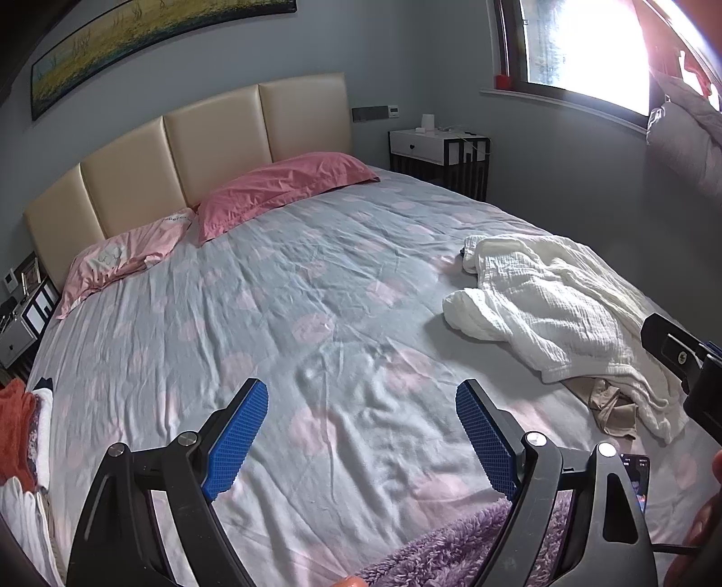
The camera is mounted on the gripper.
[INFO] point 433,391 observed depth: 13.6 in.
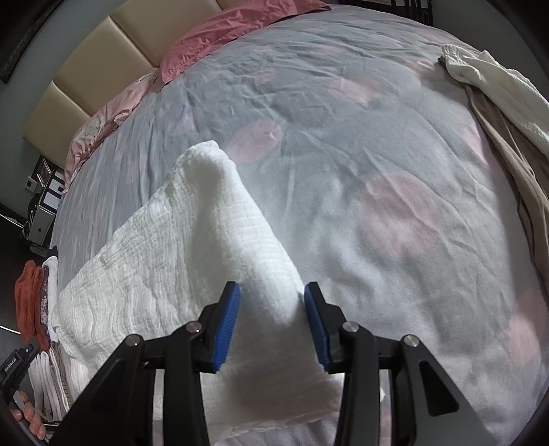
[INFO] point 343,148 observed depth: 7.2 in.
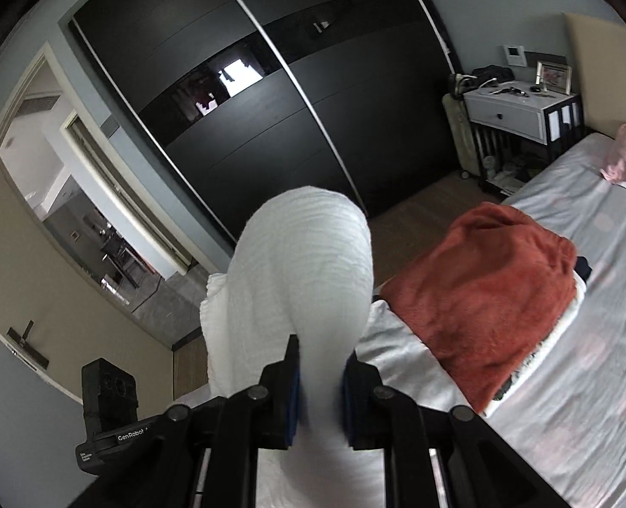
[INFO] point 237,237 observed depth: 57.2 in.
